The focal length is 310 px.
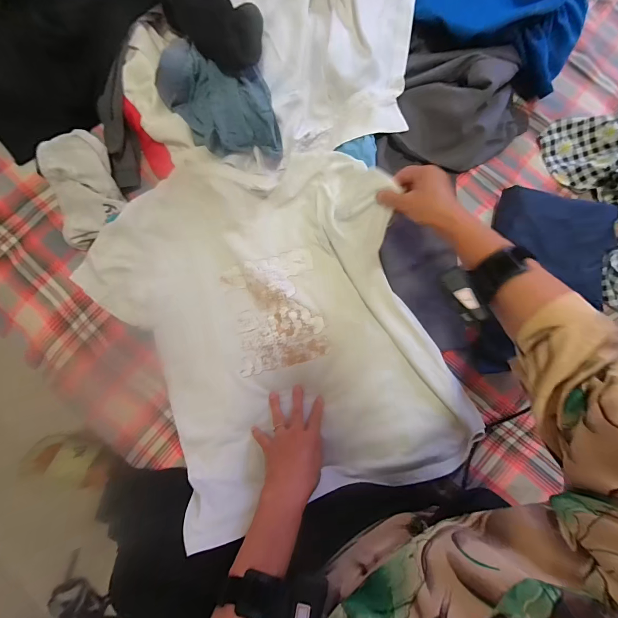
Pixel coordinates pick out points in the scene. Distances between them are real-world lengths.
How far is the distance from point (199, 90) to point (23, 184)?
34.6 cm

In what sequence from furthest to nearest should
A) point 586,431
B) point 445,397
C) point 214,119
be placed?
point 445,397, point 214,119, point 586,431

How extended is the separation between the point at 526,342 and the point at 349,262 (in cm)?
26.3

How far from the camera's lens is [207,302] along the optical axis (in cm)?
49.5

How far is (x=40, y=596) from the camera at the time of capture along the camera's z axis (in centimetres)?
87.0

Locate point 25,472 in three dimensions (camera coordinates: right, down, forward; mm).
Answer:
(-629, 363, 690)

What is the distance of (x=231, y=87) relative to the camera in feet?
1.470

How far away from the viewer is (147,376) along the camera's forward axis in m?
0.491

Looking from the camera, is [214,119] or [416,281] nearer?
[214,119]

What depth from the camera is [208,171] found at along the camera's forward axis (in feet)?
1.586

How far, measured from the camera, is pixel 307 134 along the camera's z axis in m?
0.520

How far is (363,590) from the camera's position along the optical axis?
272 mm

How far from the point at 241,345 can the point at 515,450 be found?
46.4 centimetres

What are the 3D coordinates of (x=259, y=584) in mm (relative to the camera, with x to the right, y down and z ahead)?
(-52, 293, 331)

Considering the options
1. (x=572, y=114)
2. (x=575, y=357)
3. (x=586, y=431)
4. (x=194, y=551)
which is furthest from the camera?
(x=572, y=114)

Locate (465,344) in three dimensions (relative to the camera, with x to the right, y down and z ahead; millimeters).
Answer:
(253, 57, 501)

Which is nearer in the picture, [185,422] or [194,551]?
[194,551]

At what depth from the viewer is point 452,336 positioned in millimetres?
506

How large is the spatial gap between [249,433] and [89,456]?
48.9 cm

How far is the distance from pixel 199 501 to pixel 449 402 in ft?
1.309

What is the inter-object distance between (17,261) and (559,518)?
752mm

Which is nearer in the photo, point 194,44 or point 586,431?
point 586,431

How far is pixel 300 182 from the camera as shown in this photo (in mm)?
519
